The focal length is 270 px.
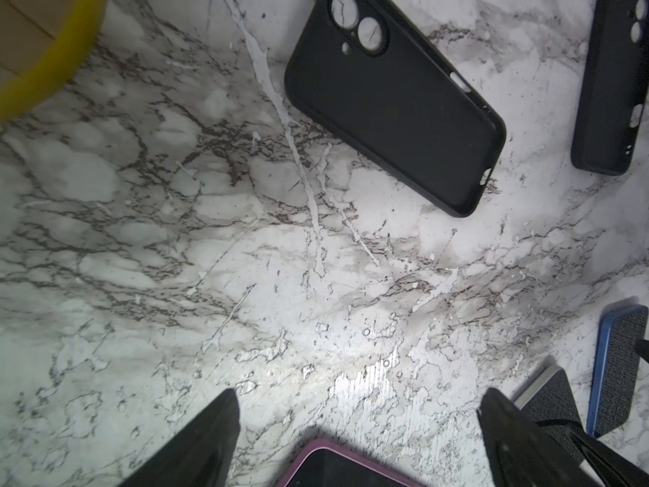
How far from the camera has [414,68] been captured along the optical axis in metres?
0.17

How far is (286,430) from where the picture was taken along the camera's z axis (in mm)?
185

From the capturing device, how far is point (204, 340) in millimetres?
164

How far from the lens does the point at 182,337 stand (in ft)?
0.53

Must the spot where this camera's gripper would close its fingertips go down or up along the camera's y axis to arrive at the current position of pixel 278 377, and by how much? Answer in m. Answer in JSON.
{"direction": "down", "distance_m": 0.028}

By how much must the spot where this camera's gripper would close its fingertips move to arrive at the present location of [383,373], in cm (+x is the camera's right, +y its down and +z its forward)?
(3.4, 3.8, 10.5)

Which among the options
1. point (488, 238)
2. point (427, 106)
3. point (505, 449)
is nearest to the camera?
point (505, 449)

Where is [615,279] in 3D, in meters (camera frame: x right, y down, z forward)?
(0.314, 0.036, 0.256)

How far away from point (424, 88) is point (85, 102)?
0.18 meters

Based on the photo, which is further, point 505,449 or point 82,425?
point 82,425

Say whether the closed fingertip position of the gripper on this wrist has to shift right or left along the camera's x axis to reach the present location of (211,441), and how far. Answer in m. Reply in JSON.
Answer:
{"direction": "left", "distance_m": 0.042}

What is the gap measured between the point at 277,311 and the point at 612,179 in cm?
33.1

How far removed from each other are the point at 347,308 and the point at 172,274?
10.3cm

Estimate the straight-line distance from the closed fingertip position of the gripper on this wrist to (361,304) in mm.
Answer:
95

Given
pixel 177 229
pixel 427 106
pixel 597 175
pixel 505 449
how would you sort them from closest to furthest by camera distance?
1. pixel 505 449
2. pixel 177 229
3. pixel 427 106
4. pixel 597 175

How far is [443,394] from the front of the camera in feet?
0.71

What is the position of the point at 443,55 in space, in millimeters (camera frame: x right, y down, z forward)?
(75, -110, 165)

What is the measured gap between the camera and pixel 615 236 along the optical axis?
0.25 metres

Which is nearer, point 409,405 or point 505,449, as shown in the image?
point 505,449

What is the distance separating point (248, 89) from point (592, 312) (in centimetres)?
36.6

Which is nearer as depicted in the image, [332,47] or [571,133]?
[332,47]

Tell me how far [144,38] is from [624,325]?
455 millimetres

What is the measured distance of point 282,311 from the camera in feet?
0.57

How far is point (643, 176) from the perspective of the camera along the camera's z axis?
247 millimetres

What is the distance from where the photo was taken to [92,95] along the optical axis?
0.454ft

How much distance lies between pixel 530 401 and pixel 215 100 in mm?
332

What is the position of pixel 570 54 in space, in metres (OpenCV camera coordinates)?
(0.201, -0.145, 0.203)
